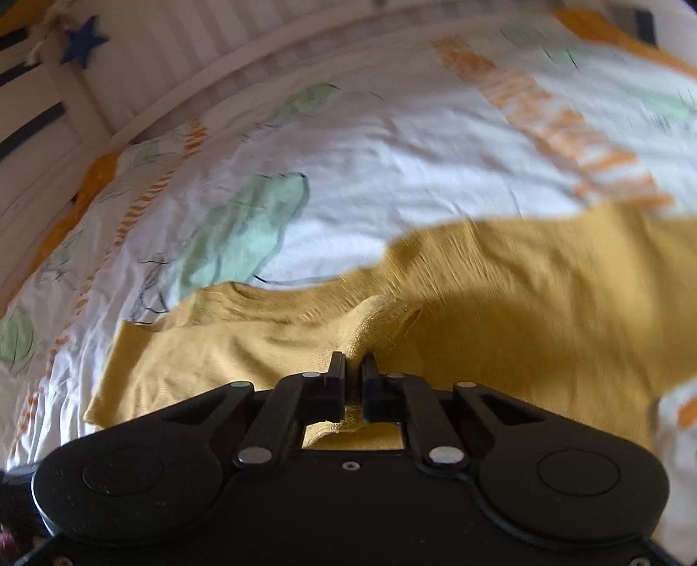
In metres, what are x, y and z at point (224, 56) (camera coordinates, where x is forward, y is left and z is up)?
(0.801, 0.416, 0.739)

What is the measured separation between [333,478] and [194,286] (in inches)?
13.62

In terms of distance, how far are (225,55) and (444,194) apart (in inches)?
39.49

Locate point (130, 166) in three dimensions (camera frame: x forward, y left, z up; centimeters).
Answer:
(89.6, 78.2, 41.8)

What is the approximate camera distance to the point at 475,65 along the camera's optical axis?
52.5 centimetres

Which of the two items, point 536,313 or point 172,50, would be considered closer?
point 536,313

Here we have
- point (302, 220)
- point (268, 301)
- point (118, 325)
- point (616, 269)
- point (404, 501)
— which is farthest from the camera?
point (118, 325)

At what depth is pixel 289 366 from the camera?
19.7 centimetres

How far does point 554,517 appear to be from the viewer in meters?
0.034

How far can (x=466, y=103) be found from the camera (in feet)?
1.297

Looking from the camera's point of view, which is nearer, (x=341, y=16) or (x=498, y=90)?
(x=498, y=90)

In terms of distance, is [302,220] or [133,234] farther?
[133,234]

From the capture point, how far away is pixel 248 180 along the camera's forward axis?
495 mm

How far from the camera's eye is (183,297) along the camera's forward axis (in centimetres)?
34.0

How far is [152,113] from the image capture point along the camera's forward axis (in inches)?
35.94

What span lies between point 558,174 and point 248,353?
0.295 m

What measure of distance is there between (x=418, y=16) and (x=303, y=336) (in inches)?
39.57

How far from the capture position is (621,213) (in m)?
0.160

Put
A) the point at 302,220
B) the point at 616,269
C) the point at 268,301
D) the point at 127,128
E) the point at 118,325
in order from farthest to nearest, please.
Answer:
the point at 127,128, the point at 118,325, the point at 302,220, the point at 268,301, the point at 616,269

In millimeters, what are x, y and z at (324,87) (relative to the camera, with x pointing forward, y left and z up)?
(731, 72, 512)

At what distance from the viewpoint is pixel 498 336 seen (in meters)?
0.164

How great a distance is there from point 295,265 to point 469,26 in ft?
3.015

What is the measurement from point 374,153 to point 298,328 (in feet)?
0.792
